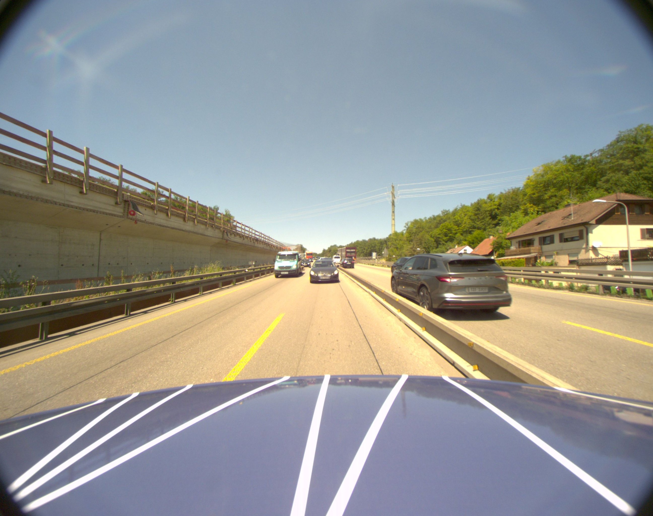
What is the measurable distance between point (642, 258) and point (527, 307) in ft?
100

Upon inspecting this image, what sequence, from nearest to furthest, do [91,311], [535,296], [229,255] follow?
[535,296] < [91,311] < [229,255]

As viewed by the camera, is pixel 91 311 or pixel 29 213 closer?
pixel 91 311

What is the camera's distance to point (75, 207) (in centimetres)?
824

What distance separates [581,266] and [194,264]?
1567 inches

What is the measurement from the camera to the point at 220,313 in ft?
24.2

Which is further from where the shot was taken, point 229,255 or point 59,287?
point 229,255

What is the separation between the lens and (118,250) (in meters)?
11.1

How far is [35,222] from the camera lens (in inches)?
302

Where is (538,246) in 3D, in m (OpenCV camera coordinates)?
(30.37, -2.00, 33.09)

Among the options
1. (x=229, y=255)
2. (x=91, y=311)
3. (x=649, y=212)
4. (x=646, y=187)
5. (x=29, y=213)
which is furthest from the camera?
(x=646, y=187)

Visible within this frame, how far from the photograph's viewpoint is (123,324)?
20.7 feet

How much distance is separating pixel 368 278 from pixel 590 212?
1205 inches

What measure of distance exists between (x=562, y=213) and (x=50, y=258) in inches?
1991

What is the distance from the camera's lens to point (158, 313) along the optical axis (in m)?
7.61

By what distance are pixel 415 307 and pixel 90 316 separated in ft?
27.5

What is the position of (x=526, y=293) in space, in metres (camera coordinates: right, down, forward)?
(3.08, 0.52, 3.56)

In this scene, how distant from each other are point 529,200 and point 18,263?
100636 millimetres

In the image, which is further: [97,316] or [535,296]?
[97,316]

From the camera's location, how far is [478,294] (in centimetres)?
386

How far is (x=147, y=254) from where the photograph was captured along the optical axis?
509 inches

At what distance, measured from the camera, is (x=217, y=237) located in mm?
19133

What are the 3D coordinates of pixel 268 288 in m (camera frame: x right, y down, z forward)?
(-3.42, 1.60, 13.34)
